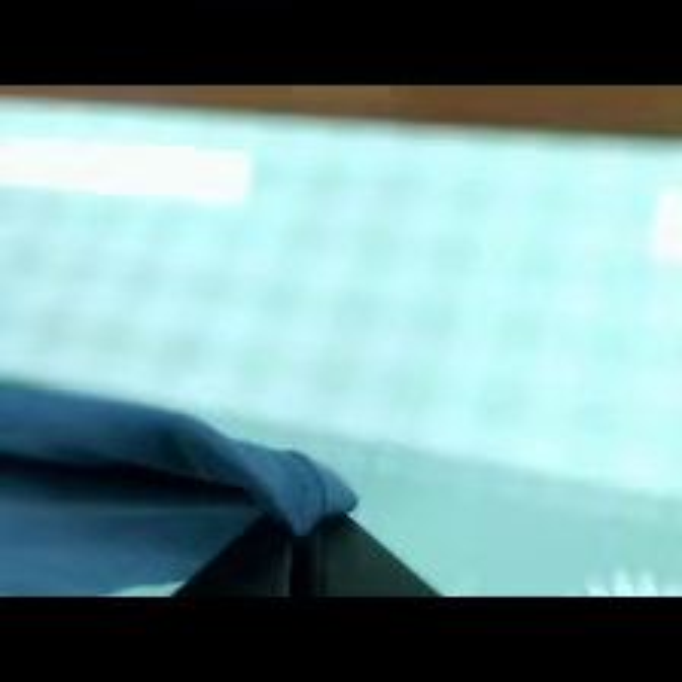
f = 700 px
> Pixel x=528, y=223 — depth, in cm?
roughly 68.8 centimeters
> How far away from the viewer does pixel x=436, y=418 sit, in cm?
roughly 62.7 centimeters
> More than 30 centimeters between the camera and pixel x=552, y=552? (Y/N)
Y
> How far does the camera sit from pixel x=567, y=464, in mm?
roughly 586 millimeters
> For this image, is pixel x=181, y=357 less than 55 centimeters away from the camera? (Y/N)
N
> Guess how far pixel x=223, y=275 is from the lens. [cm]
roughly 73.8 centimeters
